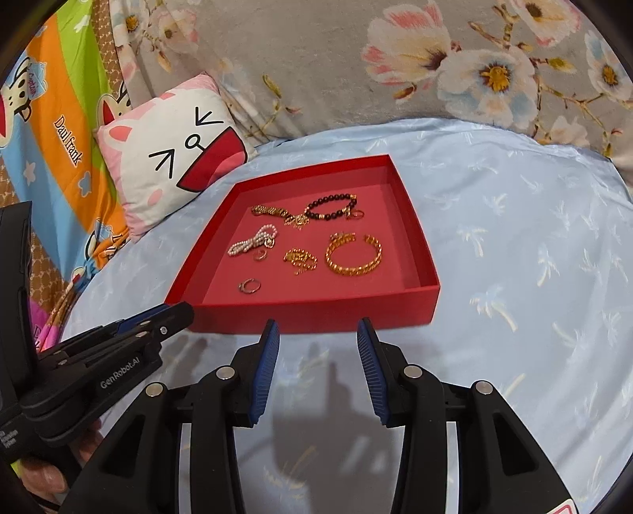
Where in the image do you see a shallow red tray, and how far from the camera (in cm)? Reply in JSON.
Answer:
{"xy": [336, 312], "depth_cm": 17.7}

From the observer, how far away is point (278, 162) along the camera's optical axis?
0.462 meters

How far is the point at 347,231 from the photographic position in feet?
0.951

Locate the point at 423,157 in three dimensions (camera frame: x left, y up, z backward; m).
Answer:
(-0.180, 0.184, -0.360)

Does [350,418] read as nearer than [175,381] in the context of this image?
Yes

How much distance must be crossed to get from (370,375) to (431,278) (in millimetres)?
109

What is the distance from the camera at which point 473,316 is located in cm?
17.8

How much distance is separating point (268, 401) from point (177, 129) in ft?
1.811

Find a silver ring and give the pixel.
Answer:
(249, 286)

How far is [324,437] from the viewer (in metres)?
0.143

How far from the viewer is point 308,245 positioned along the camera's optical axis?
0.289 m

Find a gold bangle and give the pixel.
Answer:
(353,255)

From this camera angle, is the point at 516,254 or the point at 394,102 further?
the point at 394,102

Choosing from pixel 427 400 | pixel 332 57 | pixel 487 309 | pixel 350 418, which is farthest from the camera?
pixel 332 57

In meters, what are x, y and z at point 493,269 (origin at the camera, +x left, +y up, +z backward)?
(-0.177, -0.003, -0.202)

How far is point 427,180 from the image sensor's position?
12.84 inches

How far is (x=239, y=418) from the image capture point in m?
0.062

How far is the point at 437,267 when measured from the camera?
22.4cm

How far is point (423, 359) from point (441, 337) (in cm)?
2.5

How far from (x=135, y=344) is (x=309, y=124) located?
0.572 metres
